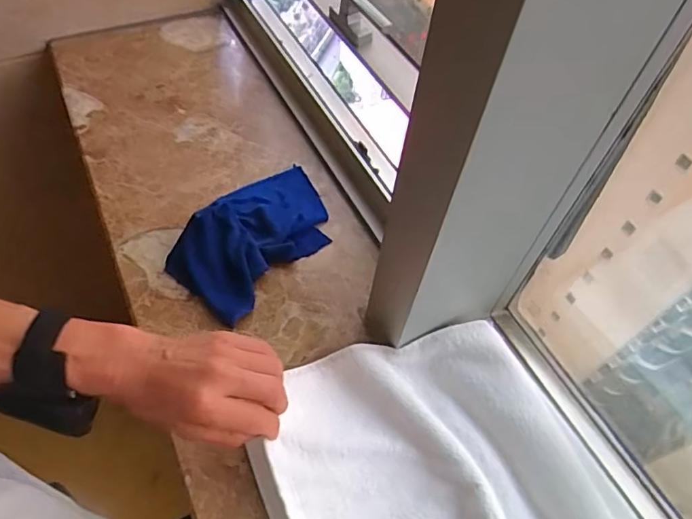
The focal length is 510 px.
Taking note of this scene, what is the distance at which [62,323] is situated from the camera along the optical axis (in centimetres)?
37.6

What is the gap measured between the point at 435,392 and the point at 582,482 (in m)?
0.14

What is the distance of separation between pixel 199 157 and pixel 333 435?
1.302ft

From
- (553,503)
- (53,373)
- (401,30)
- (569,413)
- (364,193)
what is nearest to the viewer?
(53,373)

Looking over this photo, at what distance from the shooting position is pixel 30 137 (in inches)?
31.25

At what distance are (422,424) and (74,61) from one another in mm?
672

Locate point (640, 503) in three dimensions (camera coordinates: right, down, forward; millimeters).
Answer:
(256, 212, 445)

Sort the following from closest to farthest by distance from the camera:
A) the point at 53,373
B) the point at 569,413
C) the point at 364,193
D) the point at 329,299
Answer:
the point at 53,373
the point at 569,413
the point at 329,299
the point at 364,193

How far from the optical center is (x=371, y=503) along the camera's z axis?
420 mm

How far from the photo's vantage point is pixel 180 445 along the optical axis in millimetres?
443

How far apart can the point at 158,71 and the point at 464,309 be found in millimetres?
545

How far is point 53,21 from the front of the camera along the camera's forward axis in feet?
2.37

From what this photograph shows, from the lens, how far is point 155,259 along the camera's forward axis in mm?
552

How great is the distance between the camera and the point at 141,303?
520 mm

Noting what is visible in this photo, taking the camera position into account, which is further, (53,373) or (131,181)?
(131,181)

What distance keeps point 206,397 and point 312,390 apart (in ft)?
0.41

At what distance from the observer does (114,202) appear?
0.59m

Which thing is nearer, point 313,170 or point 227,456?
point 227,456

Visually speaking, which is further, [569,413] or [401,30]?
[401,30]

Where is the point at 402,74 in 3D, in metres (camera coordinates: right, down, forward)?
(0.081, -0.269, 0.746)

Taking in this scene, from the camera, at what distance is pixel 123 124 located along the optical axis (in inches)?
26.07

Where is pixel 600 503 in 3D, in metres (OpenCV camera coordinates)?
(0.207, 0.199, 0.415)
